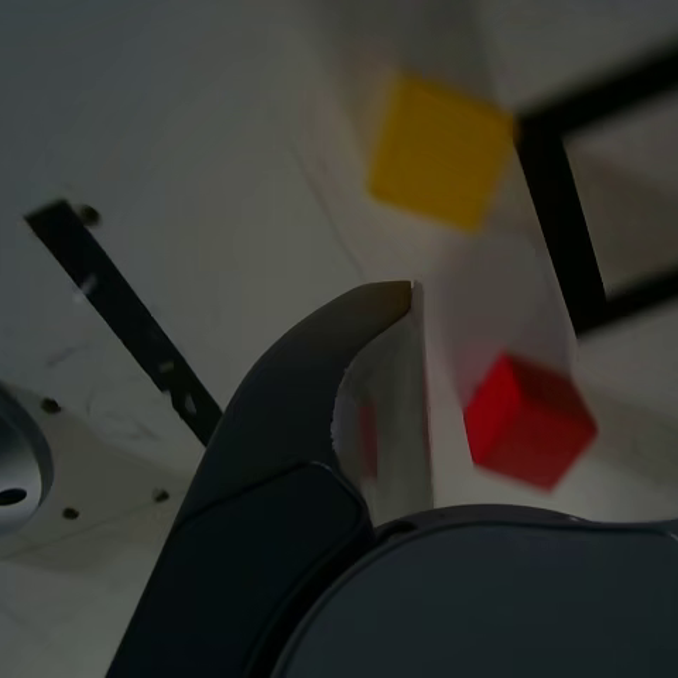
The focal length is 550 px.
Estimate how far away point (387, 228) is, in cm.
22.9
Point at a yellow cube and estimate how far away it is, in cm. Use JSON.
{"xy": [439, 150], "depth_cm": 17.7}
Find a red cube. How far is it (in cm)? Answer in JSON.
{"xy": [530, 423], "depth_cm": 24.0}
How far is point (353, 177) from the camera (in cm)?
21.9
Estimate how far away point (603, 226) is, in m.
0.233
